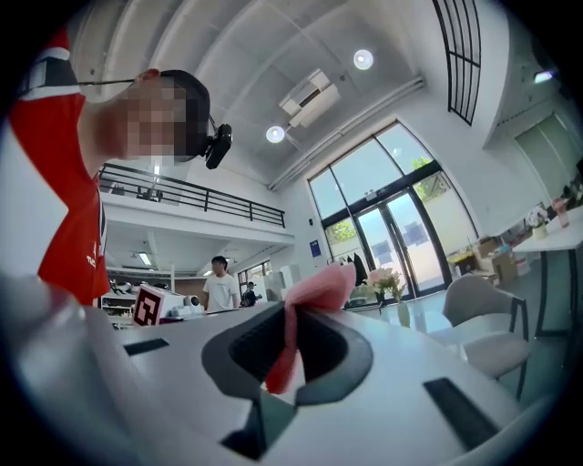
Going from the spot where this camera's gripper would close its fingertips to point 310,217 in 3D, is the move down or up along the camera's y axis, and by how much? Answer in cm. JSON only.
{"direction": "up", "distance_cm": 58.1}

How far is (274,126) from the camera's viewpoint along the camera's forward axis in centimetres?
319.4

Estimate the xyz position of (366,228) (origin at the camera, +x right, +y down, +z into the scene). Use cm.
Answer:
(190.5, -13.4, 329.6)

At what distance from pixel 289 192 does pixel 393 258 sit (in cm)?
395.2

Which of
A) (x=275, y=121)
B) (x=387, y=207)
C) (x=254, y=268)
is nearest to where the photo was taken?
(x=387, y=207)

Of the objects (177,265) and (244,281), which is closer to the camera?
(177,265)

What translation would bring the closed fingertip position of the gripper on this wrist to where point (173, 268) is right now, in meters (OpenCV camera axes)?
(-2.162, 0.565, 1.884)

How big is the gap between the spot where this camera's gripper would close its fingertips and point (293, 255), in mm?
4400

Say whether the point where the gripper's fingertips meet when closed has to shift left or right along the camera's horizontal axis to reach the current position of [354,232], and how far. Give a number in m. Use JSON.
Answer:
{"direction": "right", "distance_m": 1.648}

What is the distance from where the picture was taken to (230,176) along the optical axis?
4.06 metres

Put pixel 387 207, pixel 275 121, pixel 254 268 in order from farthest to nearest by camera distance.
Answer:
pixel 254 268, pixel 275 121, pixel 387 207

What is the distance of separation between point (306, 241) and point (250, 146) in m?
3.92

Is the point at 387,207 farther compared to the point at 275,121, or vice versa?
the point at 275,121

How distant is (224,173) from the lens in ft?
12.98

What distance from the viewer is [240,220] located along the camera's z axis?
3328 mm

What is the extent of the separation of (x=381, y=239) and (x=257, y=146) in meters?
4.97

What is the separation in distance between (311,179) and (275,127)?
212.3 cm

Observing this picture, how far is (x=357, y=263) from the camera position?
2926 mm

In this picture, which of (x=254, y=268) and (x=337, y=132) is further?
(x=254, y=268)

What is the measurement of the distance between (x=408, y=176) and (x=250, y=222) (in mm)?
4191

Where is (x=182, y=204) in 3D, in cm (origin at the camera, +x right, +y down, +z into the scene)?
(-259.8, -70.3, 268.6)

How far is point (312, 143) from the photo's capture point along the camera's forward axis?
413.6cm

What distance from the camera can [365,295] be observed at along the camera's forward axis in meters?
3.15

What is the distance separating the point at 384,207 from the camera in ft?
9.90

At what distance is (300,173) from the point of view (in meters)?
4.69

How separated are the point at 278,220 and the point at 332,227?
1.89m

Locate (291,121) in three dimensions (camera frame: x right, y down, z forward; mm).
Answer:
(-28, -3185, 3233)
